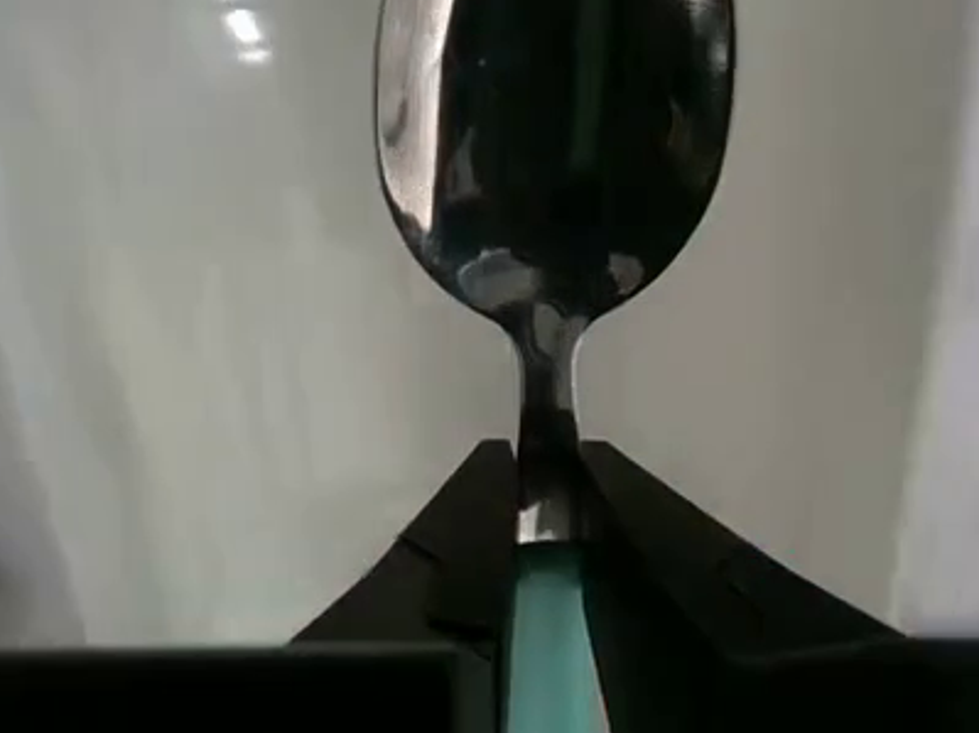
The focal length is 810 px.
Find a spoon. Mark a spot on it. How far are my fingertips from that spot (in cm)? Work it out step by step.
Where the fingertips would meet: at (567, 490), depth ≈ 10.9 cm
Spoon: at (553, 37), depth ≈ 10.1 cm
Ahead = object depth − fingertip depth = 10.1 − 10.9 = -0.8 cm
Right of the fingertips ≈ -0.2 cm
Down from the fingertips ≈ -5.8 cm
Total distance = √(ahead² + right² + down²) = √((-0.8)² + (-0.2)² + (-5.8)²) = 5.9 cm
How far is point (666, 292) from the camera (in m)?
0.202
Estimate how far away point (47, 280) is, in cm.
17.6
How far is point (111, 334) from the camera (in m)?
0.183
